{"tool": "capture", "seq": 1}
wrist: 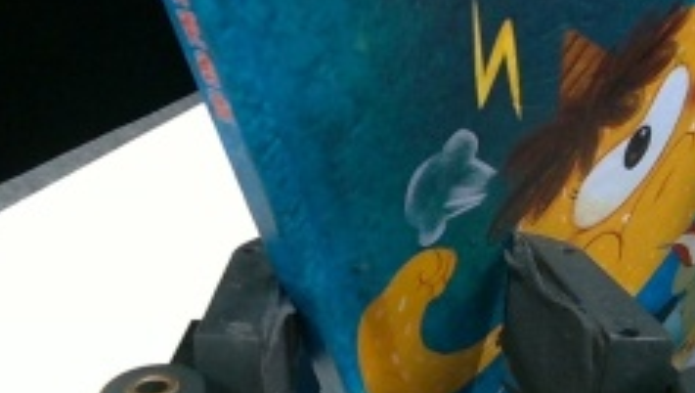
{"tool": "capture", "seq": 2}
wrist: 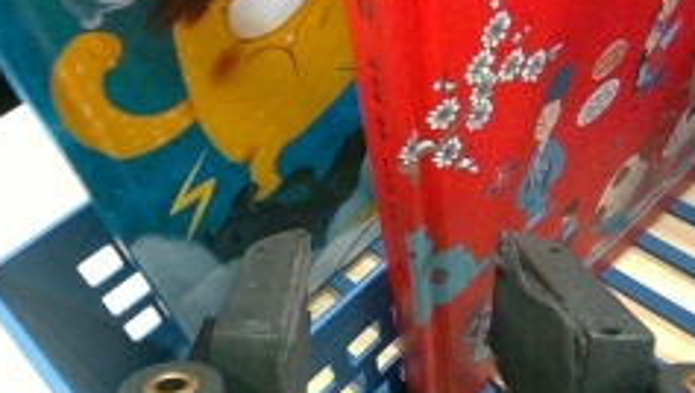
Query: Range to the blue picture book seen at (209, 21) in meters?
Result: 0.165 meters from the camera.
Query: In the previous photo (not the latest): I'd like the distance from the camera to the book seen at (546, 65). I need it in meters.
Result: Somewhere near 0.089 meters.
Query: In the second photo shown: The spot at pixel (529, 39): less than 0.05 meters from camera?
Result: no
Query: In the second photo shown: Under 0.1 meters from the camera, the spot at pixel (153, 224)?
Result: no
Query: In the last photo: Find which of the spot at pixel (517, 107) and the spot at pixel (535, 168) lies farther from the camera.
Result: The spot at pixel (535, 168), it's more distant.
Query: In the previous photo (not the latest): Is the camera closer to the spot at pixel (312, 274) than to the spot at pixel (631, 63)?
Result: yes
